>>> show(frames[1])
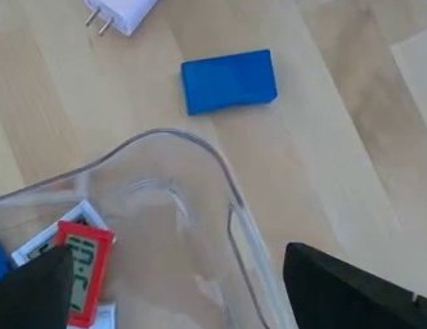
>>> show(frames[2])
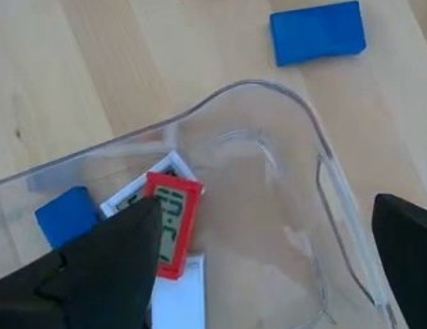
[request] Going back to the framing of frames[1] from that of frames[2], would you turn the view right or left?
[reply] right
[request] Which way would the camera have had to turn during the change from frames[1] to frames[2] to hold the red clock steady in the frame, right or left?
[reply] right
